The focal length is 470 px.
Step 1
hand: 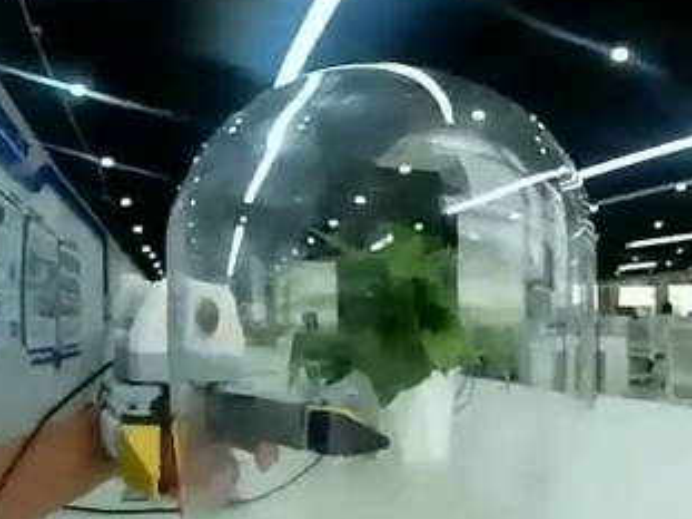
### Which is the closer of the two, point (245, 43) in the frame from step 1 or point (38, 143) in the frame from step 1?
point (245, 43) in the frame from step 1

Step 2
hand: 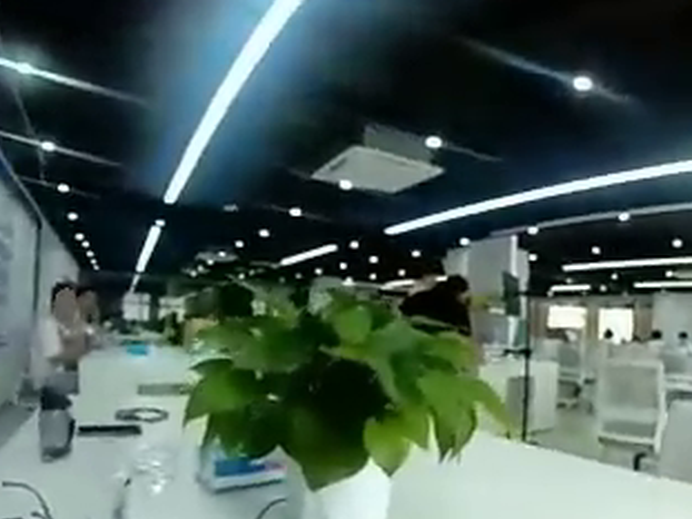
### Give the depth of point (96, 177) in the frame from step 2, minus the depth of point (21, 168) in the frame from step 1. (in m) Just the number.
1.74

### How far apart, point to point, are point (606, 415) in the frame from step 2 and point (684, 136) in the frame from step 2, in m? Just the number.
2.28

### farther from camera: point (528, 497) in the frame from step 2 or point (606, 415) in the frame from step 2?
point (606, 415) in the frame from step 2

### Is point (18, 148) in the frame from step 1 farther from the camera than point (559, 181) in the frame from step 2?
No

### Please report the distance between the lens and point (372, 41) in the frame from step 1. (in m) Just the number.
2.98

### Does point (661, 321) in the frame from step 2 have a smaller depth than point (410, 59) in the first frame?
No

